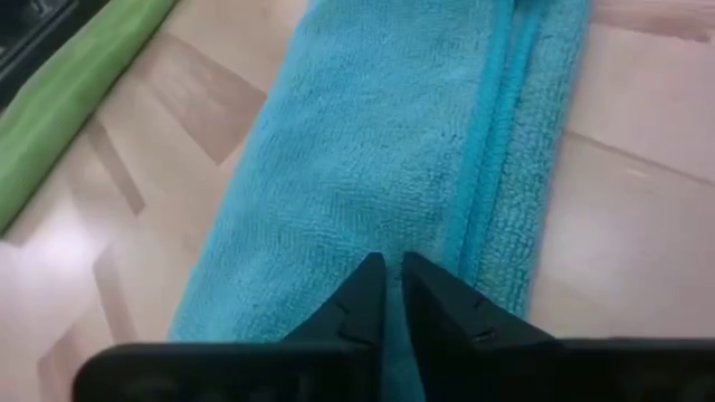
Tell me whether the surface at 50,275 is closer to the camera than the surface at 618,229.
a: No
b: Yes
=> a
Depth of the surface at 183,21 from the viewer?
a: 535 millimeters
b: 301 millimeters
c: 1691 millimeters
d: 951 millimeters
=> b
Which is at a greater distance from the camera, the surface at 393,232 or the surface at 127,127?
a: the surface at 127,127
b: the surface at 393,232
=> a
